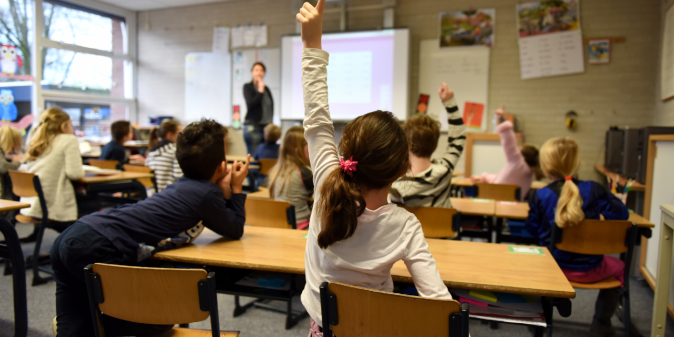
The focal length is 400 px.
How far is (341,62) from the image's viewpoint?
5.88 m

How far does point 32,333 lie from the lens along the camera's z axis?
201cm

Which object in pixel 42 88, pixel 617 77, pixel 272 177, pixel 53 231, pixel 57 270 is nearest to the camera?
pixel 57 270

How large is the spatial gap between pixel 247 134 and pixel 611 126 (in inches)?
186

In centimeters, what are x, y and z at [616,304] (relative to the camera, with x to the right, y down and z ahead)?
(136, 66, 197)

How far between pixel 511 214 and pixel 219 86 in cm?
563

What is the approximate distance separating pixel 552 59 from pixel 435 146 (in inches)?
161

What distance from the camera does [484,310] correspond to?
1.25 metres

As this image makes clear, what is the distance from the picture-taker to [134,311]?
1110 mm

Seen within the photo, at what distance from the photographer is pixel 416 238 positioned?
0.96m

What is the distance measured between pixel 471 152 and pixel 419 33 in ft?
6.46

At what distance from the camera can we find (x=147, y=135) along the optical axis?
6.96m

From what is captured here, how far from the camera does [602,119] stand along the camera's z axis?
5000 mm

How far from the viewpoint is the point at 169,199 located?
1.46 metres

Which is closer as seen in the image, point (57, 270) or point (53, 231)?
point (57, 270)

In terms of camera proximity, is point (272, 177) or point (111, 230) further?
point (272, 177)

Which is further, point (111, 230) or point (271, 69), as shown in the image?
point (271, 69)

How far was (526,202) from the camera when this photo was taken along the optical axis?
2988mm

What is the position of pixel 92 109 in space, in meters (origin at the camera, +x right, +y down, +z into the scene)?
(-4.14, -0.99, 6.86)

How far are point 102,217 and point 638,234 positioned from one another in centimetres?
240

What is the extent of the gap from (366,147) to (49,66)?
22.9 ft

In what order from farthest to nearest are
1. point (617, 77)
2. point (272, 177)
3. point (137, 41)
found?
point (137, 41)
point (617, 77)
point (272, 177)

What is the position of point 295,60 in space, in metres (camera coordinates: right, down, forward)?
(-0.63, -1.63, 6.14)
